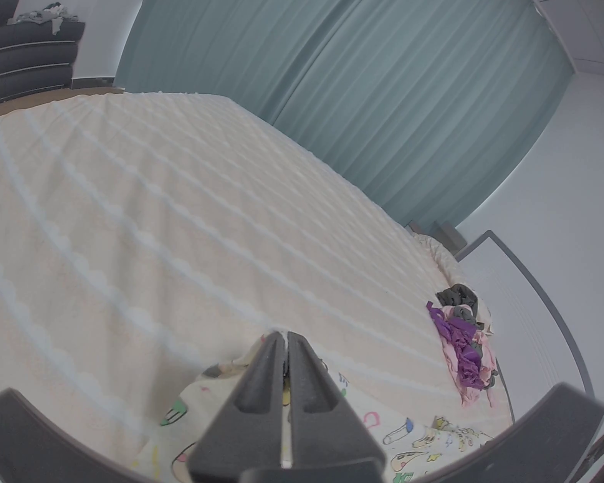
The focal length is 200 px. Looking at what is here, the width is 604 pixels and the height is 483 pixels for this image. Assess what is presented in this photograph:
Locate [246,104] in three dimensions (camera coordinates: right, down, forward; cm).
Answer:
(-36.8, -94.0, 115.4)

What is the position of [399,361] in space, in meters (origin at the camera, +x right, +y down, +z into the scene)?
(0.185, 0.224, 0.325)

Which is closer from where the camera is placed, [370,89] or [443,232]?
[370,89]

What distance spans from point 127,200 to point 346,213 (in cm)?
61.4

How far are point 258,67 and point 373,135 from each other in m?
0.883

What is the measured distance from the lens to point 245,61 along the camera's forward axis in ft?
3.230

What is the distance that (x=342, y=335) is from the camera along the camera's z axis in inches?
11.37

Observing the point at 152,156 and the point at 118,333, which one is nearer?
the point at 118,333

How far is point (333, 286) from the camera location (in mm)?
357

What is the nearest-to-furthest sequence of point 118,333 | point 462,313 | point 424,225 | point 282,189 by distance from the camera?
point 118,333
point 282,189
point 462,313
point 424,225

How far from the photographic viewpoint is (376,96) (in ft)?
3.457

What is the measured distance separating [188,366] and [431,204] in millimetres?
1798

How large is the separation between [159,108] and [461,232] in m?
2.074

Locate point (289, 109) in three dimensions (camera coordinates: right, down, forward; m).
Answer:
(-0.069, -0.868, 1.157)

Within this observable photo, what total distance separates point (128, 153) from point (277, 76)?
4.013 ft

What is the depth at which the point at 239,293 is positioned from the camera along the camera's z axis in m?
0.231

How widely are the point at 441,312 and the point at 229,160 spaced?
795mm

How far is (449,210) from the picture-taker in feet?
4.799

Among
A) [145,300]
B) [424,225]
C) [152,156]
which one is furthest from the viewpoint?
[424,225]

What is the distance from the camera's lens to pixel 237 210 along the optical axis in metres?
0.333

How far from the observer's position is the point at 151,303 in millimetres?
156

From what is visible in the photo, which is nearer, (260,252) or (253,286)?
(253,286)

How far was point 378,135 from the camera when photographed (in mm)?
1193
